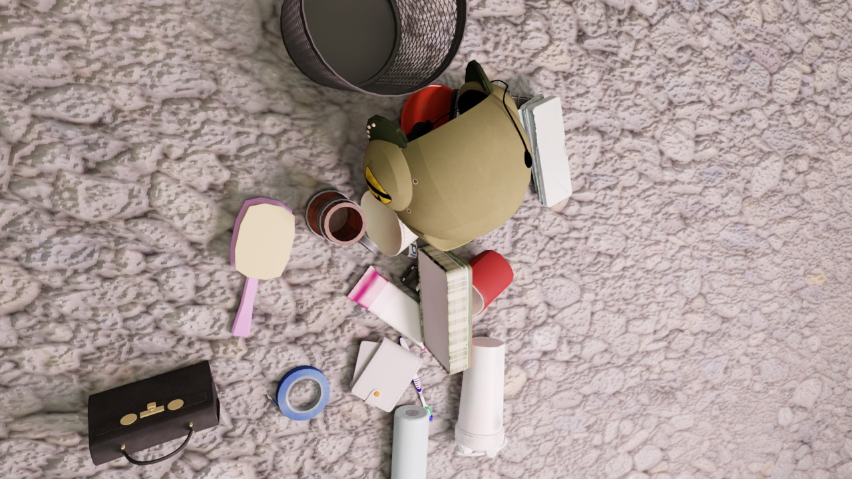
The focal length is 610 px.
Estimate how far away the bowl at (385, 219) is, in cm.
100.9
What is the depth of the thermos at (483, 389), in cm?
115.7
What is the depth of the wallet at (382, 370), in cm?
108.5
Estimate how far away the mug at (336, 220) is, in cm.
97.1
